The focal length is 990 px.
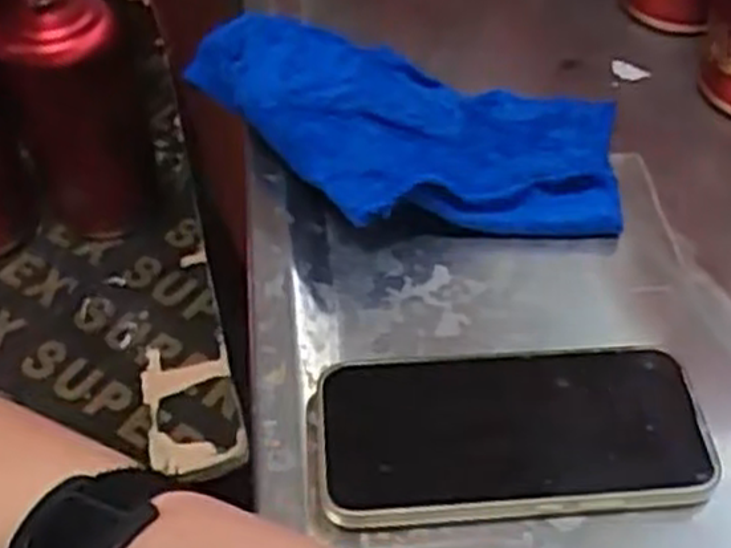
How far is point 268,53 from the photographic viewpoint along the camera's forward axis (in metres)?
0.527

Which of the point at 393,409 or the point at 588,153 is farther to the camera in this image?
the point at 588,153

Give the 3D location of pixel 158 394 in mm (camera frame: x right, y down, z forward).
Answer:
(-128, 75, 626)

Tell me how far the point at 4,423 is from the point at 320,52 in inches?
10.04

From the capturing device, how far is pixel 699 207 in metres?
0.526

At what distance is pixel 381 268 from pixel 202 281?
245 mm

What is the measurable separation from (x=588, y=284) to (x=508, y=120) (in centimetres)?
11.3

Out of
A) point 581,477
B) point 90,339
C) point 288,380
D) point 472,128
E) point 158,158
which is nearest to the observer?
point 581,477

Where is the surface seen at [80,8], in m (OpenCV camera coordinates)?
(-0.175, -0.164, 0.623)

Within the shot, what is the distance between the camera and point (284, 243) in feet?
1.558

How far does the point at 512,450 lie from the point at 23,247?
437mm

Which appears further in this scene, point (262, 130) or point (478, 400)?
point (262, 130)

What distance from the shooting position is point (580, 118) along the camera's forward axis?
0.529 metres

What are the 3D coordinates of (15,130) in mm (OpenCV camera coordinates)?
(-234, -96, 680)

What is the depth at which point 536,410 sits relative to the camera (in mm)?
402

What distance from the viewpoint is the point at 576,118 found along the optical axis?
53.0 cm

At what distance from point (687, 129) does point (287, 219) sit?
241 millimetres

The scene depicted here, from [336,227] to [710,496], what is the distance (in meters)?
0.214

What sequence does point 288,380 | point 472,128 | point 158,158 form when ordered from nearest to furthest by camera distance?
point 288,380 < point 472,128 < point 158,158

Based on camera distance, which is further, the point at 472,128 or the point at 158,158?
the point at 158,158

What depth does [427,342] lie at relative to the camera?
437mm

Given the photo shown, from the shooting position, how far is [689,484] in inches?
14.74

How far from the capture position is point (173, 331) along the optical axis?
64.7 centimetres
